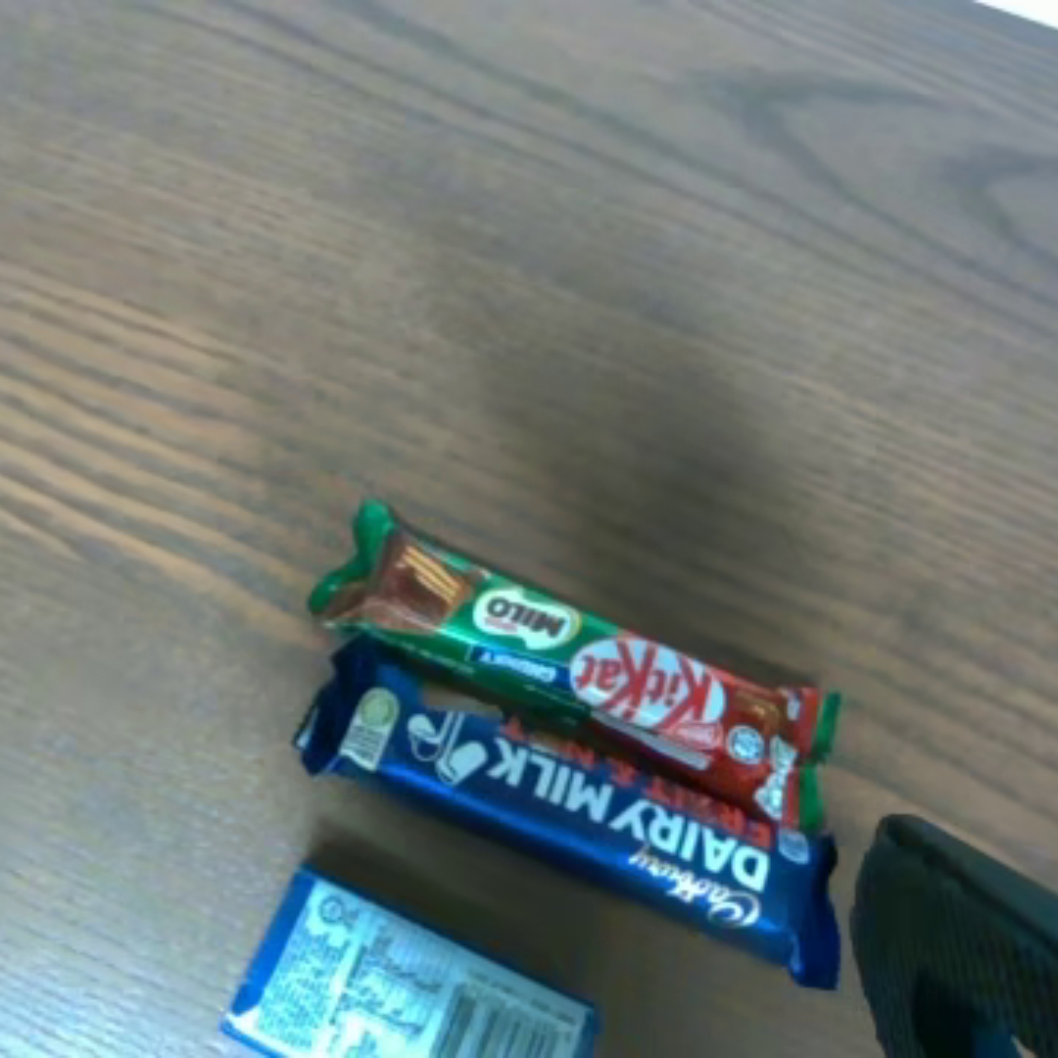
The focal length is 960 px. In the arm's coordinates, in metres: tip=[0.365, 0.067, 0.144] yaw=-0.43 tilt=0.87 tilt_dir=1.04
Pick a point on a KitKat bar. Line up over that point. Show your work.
KitKat bar: at (586, 677)
Where the gripper would land: (340, 908)
Offset right in the image ~ 0.060 m
Offset up in the image ~ 0.056 m
Image right, in the arm's axes = (cos(yaw), sin(yaw)) = (cos(-0.43), sin(-0.43)) = (0.909, -0.417)
Image up, in the arm's axes = (-sin(yaw), cos(yaw)) = (0.417, 0.909)
Move = offset right * image right + offset up * image up = 0.060 * (0.909, -0.417) + 0.056 * (0.417, 0.909) = (0.078, 0.026) m
Target = tip + move = (0.365, 0.067) + (0.078, 0.026) = (0.443, 0.093) m
Distance to move = sqrt(0.078**2 + 0.026**2) = 0.082 m
Lined up before moving (within 0.02 m)? 0.082 >= 0.02, so no
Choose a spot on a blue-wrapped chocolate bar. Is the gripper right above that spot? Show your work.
Blue-wrapped chocolate bar: at (618, 824)
Where the gripper would land: (340, 908)
Offset right in the image ~ 0.066 m
Offset up in the image ~ 0.021 m
Image right, in the arm's axes = (cos(yaw), sin(yaw)) = (cos(-0.43), sin(-0.43)) = (0.909, -0.417)
Image up, in the arm's axes = (-sin(yaw), cos(yaw)) = (0.417, 0.909)
Move = offset right * image right + offset up * image up = 0.066 * (0.909, -0.417) + 0.021 * (0.417, 0.909) = (0.069, -0.008) m
Target = tip + move = (0.365, 0.067) + (0.069, -0.008) = (0.434, 0.059) m
Distance to move = sqrt(0.069**2 + (-0.008)**2) = 0.069 m
Lined up (within 0.02 m)? 0.069 >= 0.02, so no
